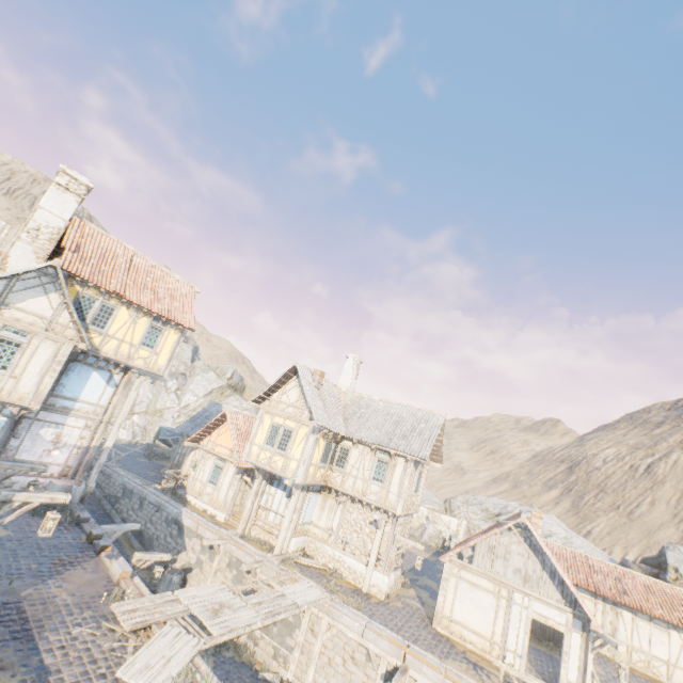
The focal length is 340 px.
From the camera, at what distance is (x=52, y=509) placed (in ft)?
48.9

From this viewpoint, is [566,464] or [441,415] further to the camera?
[566,464]

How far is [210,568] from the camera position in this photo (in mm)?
17781

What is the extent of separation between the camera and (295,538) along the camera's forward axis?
18.8m

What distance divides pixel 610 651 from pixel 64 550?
28.0 meters

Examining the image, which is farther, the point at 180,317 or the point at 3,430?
the point at 180,317

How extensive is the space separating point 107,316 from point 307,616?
1668cm

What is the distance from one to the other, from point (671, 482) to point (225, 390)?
232ft

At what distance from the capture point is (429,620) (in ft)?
53.8

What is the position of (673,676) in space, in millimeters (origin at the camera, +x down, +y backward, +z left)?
(17680, -18047, -17568)

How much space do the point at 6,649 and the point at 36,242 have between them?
15.7m

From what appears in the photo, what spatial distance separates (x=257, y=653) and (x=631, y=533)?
5504 cm

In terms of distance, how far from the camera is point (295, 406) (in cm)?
1931

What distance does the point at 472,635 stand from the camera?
49.6 ft

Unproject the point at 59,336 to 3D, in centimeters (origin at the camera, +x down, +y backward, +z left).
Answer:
(-21, -1512, 1250)

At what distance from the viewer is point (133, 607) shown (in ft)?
33.2

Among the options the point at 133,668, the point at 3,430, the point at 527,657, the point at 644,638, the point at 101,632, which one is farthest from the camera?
the point at 644,638

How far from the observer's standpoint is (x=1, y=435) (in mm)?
13906

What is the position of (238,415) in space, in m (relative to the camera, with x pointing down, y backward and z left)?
(5.05, -23.23, 7.01)

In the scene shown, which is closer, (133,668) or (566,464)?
(133,668)

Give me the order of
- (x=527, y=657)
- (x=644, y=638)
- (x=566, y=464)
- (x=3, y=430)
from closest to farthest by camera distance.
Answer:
1. (x=3, y=430)
2. (x=527, y=657)
3. (x=644, y=638)
4. (x=566, y=464)

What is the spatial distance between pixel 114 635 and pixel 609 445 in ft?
303

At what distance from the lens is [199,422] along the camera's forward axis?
28656mm
